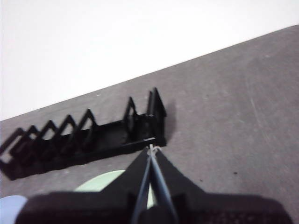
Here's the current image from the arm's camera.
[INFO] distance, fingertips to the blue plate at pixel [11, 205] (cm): 42.5
